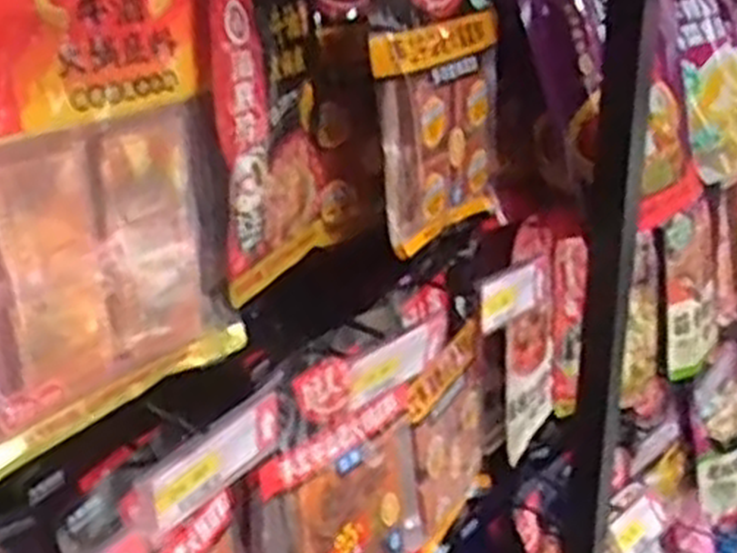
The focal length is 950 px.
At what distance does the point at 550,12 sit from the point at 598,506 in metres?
0.453

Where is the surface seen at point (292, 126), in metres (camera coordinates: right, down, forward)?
(-0.051, -0.101, 0.638)

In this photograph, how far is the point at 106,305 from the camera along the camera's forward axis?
52.2 cm

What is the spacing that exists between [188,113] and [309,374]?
0.770ft

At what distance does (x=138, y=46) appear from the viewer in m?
0.510

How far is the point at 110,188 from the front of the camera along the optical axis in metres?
0.505

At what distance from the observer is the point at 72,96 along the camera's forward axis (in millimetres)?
481

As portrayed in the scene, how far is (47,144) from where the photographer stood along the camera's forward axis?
0.468m

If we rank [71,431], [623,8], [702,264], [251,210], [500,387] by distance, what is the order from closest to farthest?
[71,431], [251,210], [623,8], [500,387], [702,264]

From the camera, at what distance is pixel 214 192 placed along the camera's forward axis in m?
0.571

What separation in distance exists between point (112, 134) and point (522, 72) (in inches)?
16.31

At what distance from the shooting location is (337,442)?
72.0 cm

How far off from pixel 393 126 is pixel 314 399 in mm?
208

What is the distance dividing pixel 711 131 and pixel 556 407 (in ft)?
1.129

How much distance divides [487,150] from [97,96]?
394mm

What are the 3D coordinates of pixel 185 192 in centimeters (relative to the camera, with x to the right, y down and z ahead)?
(-10.7, -4.9, 55.3)

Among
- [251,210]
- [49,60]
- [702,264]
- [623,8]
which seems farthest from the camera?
[702,264]

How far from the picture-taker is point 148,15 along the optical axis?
51.6 centimetres

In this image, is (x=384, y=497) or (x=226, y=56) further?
(x=384, y=497)

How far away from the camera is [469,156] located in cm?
77.4

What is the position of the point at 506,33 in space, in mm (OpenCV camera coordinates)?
(114, -202, 795)

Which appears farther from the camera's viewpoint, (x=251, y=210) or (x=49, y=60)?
(x=251, y=210)

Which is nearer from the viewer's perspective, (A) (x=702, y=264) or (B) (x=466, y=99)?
(B) (x=466, y=99)
